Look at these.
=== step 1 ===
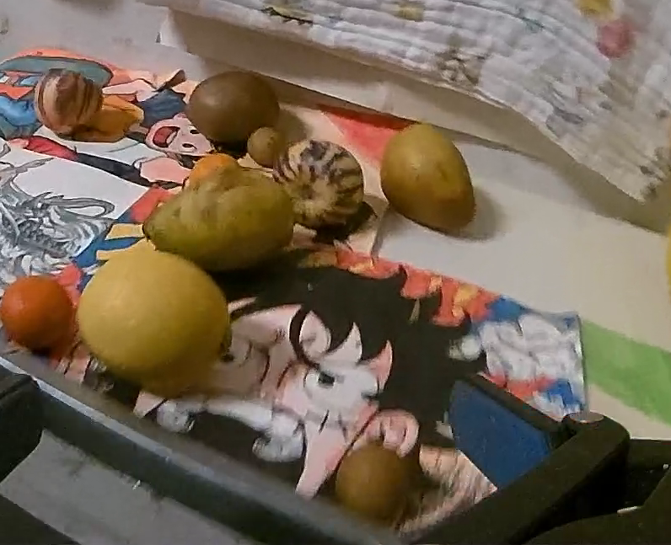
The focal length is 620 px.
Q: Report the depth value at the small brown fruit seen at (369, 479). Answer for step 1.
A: 21.8 centimeters
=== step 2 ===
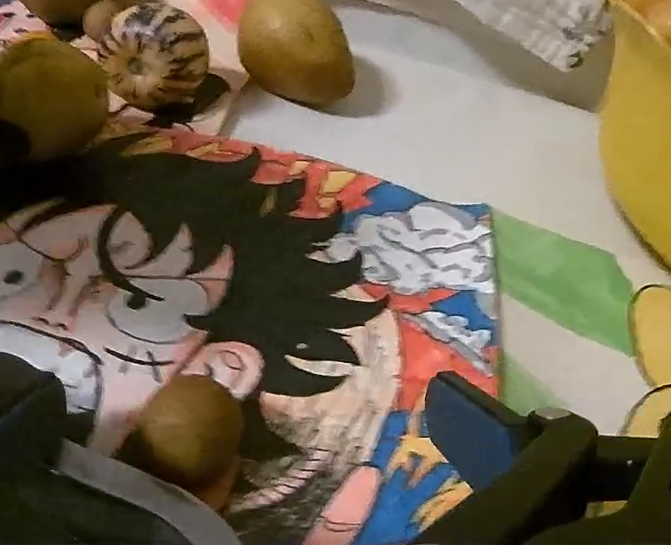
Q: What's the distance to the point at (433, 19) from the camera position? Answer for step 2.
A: 36.8 centimeters
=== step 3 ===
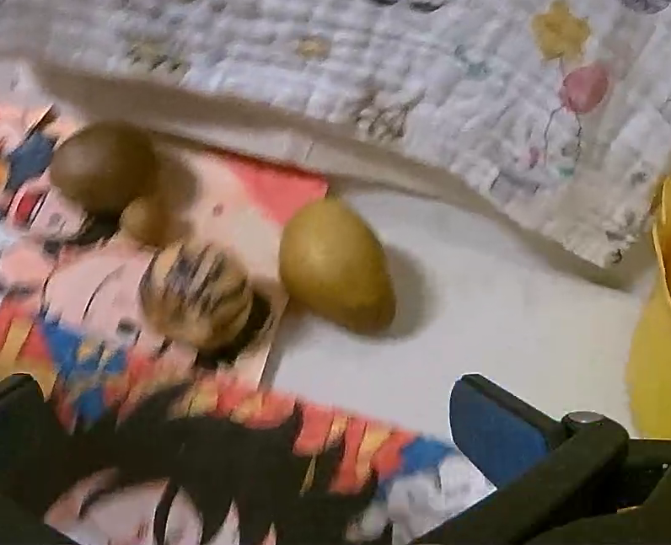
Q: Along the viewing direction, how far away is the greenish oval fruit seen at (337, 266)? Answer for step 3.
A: 30.7 centimeters
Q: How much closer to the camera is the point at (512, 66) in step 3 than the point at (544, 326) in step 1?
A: 4.7 centimeters
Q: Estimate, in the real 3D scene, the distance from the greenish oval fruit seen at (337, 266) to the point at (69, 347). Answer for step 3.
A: 13.8 centimeters
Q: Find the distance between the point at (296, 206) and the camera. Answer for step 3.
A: 38.3 centimeters
